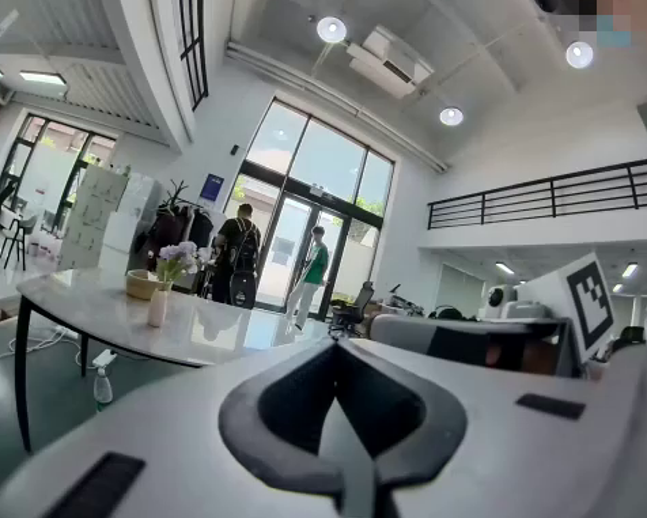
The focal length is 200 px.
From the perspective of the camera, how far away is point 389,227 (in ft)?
15.450

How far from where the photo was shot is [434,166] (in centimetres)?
491.0

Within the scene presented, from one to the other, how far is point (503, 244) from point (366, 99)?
4.512 m

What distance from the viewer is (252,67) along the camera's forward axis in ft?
10.831

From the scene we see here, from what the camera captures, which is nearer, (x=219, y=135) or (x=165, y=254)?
(x=165, y=254)

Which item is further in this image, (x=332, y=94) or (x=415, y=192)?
(x=415, y=192)

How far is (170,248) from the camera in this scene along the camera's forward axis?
609 mm

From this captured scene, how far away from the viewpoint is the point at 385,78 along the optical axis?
3.165 m

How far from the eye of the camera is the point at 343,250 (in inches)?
181.05

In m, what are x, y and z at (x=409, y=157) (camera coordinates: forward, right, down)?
(4.903, 2.364, -2.768)

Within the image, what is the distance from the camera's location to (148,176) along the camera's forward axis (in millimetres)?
2785

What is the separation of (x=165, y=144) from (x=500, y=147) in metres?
7.081

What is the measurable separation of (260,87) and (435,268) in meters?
6.336

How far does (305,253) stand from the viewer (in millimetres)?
4300

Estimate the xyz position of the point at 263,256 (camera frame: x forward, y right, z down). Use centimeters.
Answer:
(394.1, -118.3, -4.3)

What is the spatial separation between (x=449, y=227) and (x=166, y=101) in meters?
5.860

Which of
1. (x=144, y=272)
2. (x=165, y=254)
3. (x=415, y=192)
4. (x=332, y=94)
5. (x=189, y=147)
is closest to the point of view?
(x=165, y=254)

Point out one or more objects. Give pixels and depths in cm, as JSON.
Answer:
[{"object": "small pale vase", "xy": [156, 306], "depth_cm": 58.5}, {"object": "long marble table", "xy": [224, 347], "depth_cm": 66.3}]
